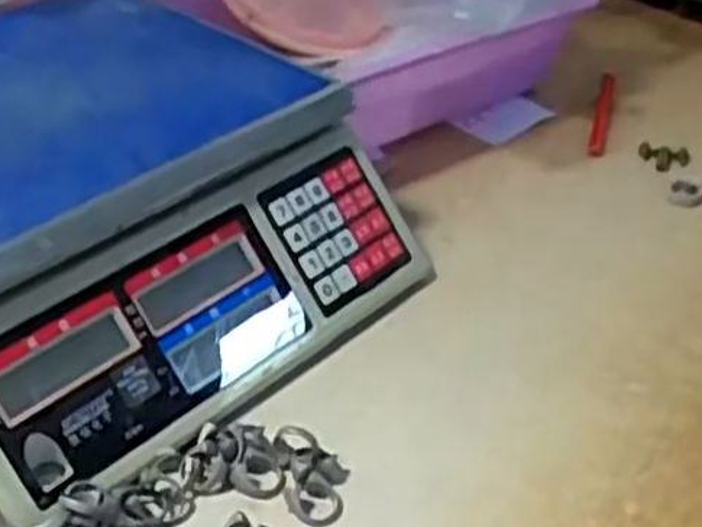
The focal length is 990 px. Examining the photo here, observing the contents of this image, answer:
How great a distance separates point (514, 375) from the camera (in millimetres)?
528

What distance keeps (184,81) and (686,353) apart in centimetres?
31.7

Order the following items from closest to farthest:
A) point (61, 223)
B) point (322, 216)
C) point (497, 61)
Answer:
point (61, 223)
point (322, 216)
point (497, 61)

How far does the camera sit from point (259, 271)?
0.52 meters

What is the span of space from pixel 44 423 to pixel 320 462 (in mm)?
128

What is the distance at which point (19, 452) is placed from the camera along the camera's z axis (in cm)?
42.9

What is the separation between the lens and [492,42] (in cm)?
68.0

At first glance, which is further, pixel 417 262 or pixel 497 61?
pixel 497 61

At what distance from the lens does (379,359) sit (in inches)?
20.83

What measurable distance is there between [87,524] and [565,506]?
0.22 m

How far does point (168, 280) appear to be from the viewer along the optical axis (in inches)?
19.26

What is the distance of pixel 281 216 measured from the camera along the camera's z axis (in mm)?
539

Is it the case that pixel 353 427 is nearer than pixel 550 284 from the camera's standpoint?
Yes

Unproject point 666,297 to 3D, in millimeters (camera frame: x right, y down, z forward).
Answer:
(186, 20, 590)

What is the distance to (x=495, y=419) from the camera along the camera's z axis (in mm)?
502

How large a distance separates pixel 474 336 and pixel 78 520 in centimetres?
24.2

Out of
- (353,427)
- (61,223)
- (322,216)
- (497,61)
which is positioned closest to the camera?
(61,223)

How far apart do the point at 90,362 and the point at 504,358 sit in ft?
0.73

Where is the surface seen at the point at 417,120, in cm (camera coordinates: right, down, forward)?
(4.9, -10.5, 74.1)

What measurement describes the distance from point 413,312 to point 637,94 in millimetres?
348

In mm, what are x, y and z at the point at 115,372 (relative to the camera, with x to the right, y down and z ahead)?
(-111, 52, 461)

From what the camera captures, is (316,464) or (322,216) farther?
(322,216)

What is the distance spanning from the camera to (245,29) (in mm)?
722
